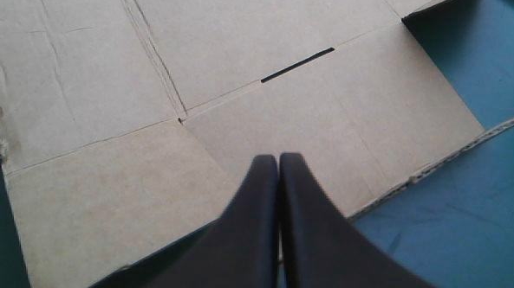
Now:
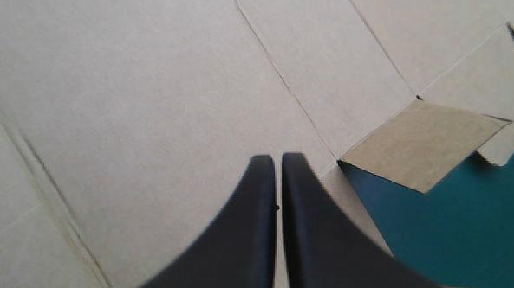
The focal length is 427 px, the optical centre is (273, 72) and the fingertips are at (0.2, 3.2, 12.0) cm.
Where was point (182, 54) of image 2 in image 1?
out of view
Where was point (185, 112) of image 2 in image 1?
out of view
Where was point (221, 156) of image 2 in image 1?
[282, 6]
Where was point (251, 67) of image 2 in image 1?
out of view
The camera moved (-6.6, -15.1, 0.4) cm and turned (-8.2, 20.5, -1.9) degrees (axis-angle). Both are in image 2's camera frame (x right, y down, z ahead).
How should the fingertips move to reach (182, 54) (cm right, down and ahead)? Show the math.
Match in image 1: out of view, so can't triangulate
Estimated depth ≈ 29.5 cm
Right of the camera = (x - centre x) · depth / focal length = (182 - 273) · 29.5 / 427 = -6.3 cm
Down from the camera = (y - centre y) · depth / focal length = (54 - 72) · 29.5 / 427 = -1.2 cm
From the fingertips = (right, down, depth) - fingertips = (-6.3, -1.2, 29.5) - (0.2, 3.2, 12.0) = (-6.5, -4.4, 17.5) cm
Between the fingers? no
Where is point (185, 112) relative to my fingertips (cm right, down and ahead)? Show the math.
Match in image 1: out of view, so can't triangulate
Estimated depth ≈ 28.5 cm
Right of the camera = (x - centre x) · depth / focal length = (185 - 273) · 28.5 / 427 = -5.9 cm
Down from the camera = (y - centre y) · depth / focal length = (112 - 72) · 28.5 / 427 = 2.7 cm
From the fingertips = (right, down, depth) - fingertips = (-5.9, 2.7, 28.5) - (0.2, 3.2, 12.0) = (-6.1, -0.5, 16.5) cm
Between the fingers? no
